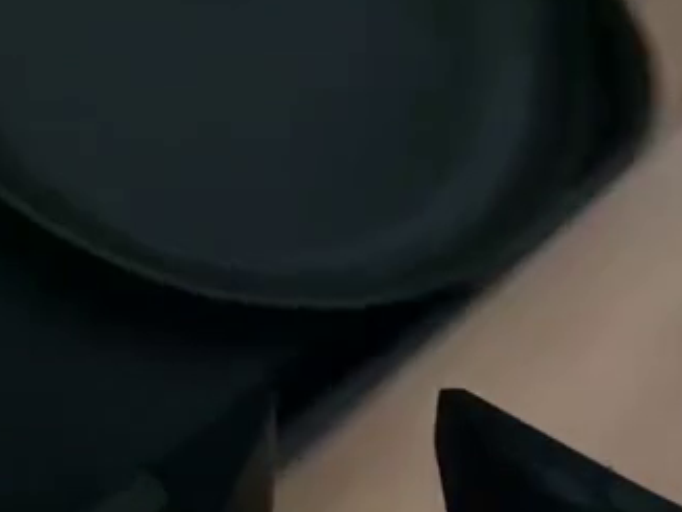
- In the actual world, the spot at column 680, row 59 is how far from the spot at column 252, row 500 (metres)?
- 0.362 metres
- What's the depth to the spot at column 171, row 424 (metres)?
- 0.189 metres
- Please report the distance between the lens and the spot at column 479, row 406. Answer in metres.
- 0.097 metres
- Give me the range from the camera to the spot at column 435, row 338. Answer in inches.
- 9.0 inches
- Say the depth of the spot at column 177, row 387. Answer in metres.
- 0.194 metres
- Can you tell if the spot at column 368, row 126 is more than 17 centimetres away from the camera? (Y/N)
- Y
